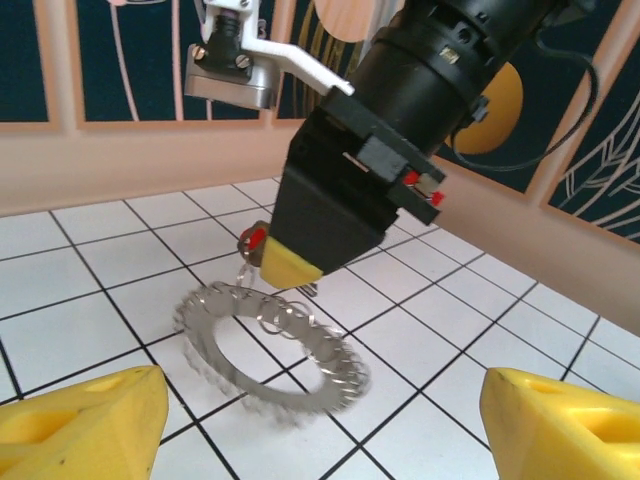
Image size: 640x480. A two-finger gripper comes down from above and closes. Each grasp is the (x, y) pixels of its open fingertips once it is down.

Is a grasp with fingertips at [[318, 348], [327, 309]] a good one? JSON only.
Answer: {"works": false, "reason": "finger_hits_object"}

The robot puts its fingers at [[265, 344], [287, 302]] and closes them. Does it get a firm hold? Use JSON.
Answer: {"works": true}

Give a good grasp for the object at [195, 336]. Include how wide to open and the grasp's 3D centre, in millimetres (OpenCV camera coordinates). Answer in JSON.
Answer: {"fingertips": [[252, 340], [278, 295]], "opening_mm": 73, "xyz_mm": [-50, 72, 386]}

